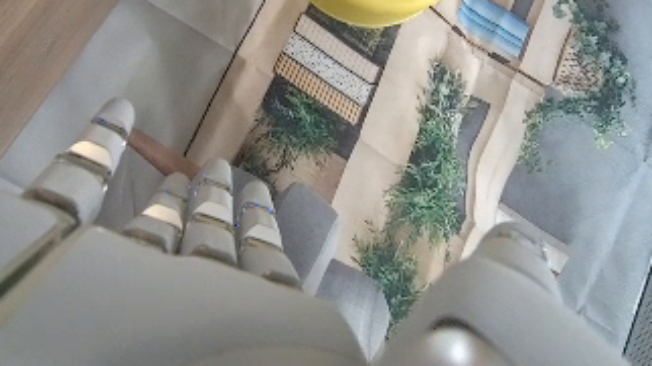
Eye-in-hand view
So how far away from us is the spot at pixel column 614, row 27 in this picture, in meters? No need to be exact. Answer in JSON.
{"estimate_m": 0.80}
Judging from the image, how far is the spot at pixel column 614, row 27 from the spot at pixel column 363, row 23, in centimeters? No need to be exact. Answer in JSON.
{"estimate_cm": 59}
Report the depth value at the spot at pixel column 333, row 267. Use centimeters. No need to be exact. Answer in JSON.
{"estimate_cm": 56}
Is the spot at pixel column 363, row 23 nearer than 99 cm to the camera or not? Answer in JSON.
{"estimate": true}
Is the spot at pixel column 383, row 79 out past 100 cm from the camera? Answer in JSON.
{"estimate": false}
